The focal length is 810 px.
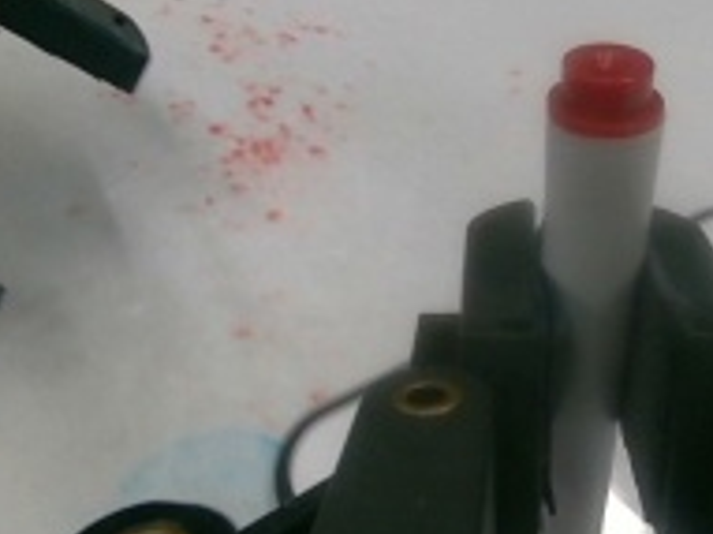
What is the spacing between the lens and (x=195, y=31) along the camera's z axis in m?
0.327

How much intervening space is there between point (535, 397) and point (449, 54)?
24.7 centimetres

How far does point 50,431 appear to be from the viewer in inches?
7.87

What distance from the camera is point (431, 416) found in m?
0.069

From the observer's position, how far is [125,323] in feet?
0.726

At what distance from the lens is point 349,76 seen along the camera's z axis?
0.297m

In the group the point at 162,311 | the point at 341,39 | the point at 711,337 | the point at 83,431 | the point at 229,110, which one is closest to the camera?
the point at 711,337

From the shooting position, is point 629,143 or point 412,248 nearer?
point 629,143

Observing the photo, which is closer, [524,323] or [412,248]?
[524,323]

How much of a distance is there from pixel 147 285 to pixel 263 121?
7.8 cm

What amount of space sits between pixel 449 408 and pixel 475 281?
0.061 feet

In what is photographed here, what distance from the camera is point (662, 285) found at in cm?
7.8

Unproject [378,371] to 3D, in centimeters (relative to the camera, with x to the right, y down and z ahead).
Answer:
(0.6, 2.6, 20.2)

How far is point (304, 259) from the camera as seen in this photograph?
23.2cm

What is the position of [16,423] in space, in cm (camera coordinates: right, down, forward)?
(-7.5, 3.6, 20.3)

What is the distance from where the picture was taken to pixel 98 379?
8.25 inches

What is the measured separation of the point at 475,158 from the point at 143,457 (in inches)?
5.18

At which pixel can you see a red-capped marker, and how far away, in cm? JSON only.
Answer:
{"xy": [599, 233], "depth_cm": 8.1}
